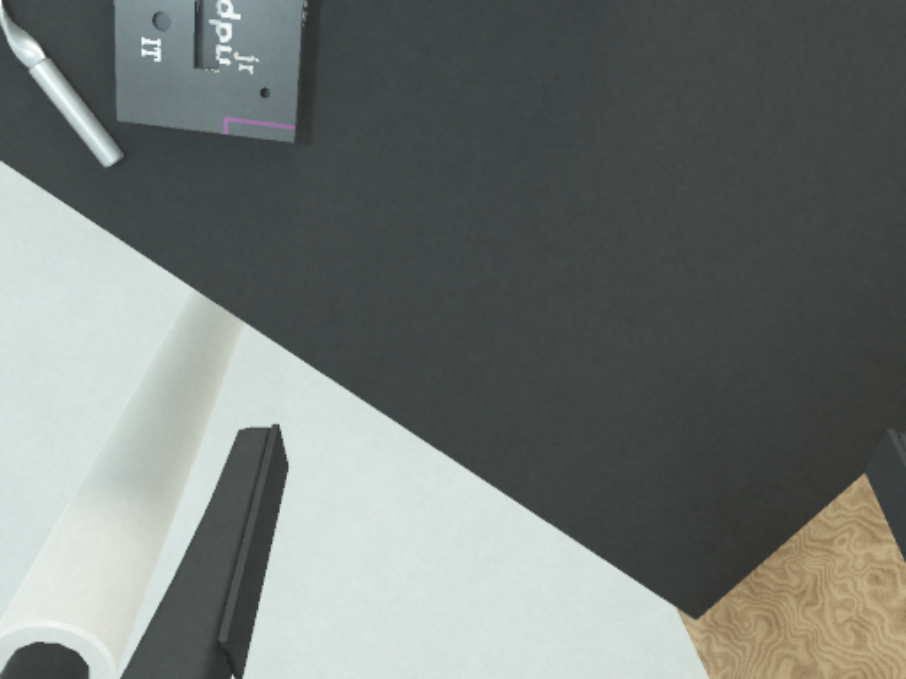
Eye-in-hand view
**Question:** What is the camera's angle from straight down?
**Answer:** 25 deg

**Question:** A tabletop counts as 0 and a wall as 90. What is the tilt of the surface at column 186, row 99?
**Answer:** 0 deg

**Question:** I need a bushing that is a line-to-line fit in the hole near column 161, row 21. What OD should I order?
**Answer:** 0.9 centimeters

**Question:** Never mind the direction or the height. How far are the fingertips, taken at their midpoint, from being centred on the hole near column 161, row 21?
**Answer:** 14.7 centimeters

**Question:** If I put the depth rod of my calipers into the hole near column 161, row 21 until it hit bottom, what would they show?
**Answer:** 0.5 centimeters

